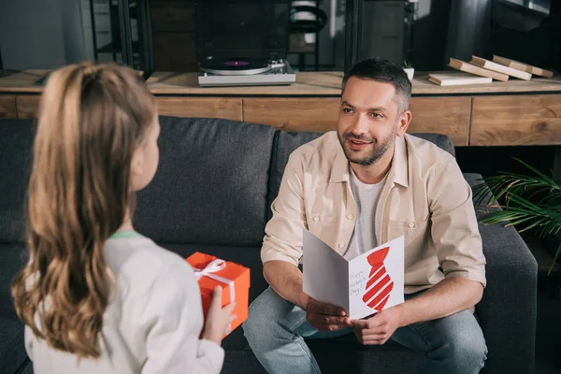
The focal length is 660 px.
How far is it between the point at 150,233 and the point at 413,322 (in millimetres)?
974

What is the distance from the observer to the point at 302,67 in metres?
3.67

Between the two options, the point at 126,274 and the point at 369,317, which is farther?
the point at 369,317

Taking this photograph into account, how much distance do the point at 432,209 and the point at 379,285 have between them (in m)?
0.39

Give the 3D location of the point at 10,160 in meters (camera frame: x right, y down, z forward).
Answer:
(-0.94, -0.09, 2.30)

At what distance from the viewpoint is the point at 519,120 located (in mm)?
2609

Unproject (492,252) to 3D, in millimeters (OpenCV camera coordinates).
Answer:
(580, 181, 1810)

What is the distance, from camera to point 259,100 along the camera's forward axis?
103 inches

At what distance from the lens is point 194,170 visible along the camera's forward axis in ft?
7.24

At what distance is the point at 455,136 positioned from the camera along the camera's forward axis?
264 centimetres

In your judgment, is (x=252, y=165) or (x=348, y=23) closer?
(x=252, y=165)

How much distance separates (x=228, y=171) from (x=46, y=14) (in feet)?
6.20

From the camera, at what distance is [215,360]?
3.59 feet

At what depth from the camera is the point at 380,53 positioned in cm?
354

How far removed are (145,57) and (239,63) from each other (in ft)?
1.52

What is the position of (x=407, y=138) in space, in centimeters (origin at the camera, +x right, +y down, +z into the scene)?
(36, -14, 189)

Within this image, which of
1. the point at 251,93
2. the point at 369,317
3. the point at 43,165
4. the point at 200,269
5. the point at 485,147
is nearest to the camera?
the point at 43,165

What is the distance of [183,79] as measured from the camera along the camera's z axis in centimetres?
284

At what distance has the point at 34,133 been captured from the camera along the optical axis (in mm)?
1026

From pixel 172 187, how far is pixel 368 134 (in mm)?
772

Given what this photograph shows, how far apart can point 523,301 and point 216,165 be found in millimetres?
1036

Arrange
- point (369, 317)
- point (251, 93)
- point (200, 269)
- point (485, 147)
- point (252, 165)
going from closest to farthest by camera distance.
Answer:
point (200, 269) < point (369, 317) < point (252, 165) < point (251, 93) < point (485, 147)
